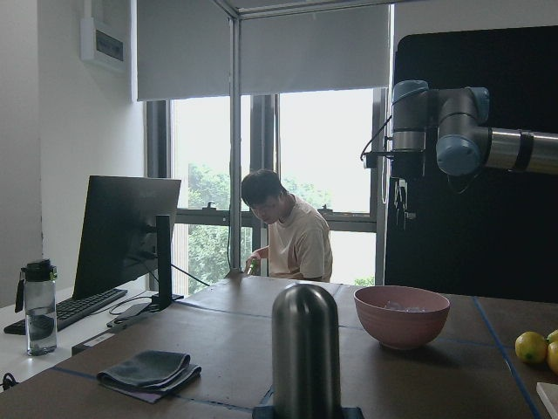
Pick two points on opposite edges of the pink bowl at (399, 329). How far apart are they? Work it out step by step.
Physical size ≈ 17.1 cm
Edge pixels: (358, 317), (446, 317)
Size in the image = 446 - 358 = 88 px
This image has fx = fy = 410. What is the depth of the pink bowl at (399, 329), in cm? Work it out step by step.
Depth = focal length × physical size / size in the image = 410 × 17.1 / 88 = 79.7 cm
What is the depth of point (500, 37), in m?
2.159
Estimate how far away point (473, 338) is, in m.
0.898
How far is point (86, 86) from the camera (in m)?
2.481
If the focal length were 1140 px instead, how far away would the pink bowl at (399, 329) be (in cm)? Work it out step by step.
Depth = focal length × physical size / size in the image = 1140 × 17.1 / 88 = 221.5 cm
